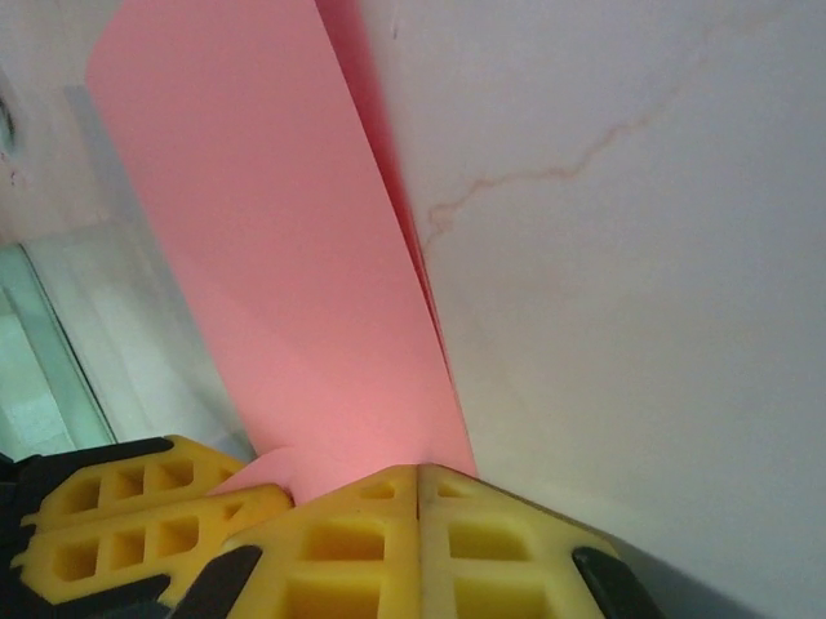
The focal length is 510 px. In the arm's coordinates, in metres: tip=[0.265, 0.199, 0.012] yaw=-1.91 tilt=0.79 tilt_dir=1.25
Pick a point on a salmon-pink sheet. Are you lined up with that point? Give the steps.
Salmon-pink sheet: pixel (222, 97)
Spot straight below the gripper: (427, 483)
Error right in the image ≈ -0.054 m
Error up in the image ≈ 0.065 m
Image right, in the arm's axes = (cos(yaw), sin(yaw)) = (cos(-1.91), sin(-1.91)) = (-0.333, -0.943)
Image up, in the arm's axes = (-sin(yaw), cos(yaw)) = (0.943, -0.333)
Move = error right · image right + error up · image up = -0.054 · (-0.333, -0.943) + 0.065 · (0.943, -0.333) = (0.079, 0.029) m
Target = tip + move = (0.265, 0.199) + (0.079, 0.029) = (0.344, 0.228) m
Length of the move = √(0.079² + 0.029²) = 0.084 m
Lined up (within 0.02 m)? 0.084 ≥ 0.02, so no
